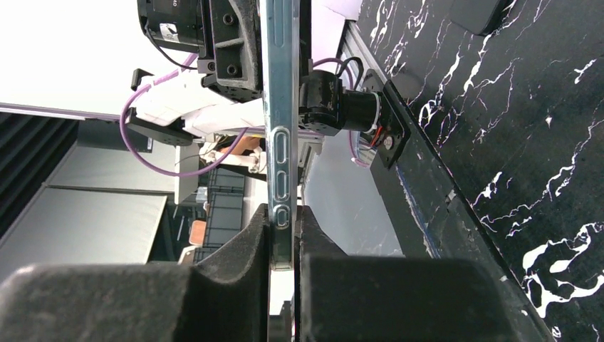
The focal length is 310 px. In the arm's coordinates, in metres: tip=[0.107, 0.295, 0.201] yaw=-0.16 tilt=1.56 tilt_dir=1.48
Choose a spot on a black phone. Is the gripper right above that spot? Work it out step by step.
Black phone: pixel (476, 14)
Where the gripper would land: (594, 238)
Gap right in the image ≈ 0.022 m (measured in the arm's xy plane; from this camera angle, the point appears left of the landing spot)
Gap up in the image ≈ 0.215 m
Image right, in the arm's axes = (cos(yaw), sin(yaw)) = (cos(-0.16), sin(-0.16)) = (0.987, -0.159)
Image up, in the arm's axes = (-sin(yaw), cos(yaw)) = (0.159, 0.987)
Move = gap right · image right + gap up · image up = 0.022 · (0.987, -0.159) + 0.215 · (0.159, 0.987) = (0.056, 0.209) m
Goal = tip + move = (0.107, 0.295) + (0.056, 0.209) = (0.163, 0.504) m
Length of the move = √(0.056² + 0.209²) = 0.216 m
Lined up (within 0.02 m)? 0.216 ≥ 0.02, so no
